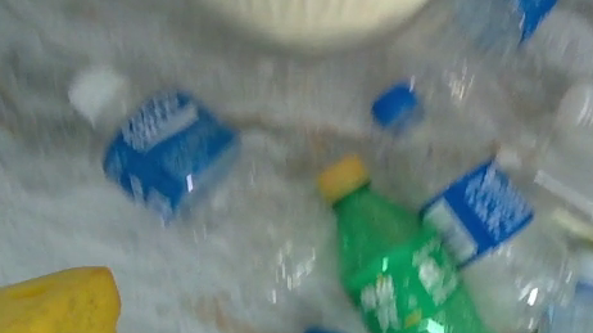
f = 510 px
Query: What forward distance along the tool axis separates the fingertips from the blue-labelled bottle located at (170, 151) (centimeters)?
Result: 14.9 cm.
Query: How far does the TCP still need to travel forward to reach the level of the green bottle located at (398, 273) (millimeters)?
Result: 129 mm.
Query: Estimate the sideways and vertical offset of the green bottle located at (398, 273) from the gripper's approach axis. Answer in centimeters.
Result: Right by 1.7 cm / down by 12.0 cm.
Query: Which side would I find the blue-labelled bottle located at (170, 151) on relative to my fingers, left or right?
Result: Left.
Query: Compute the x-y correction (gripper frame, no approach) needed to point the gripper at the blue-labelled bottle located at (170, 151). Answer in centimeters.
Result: Left by 9.9 cm / down by 5.9 cm.
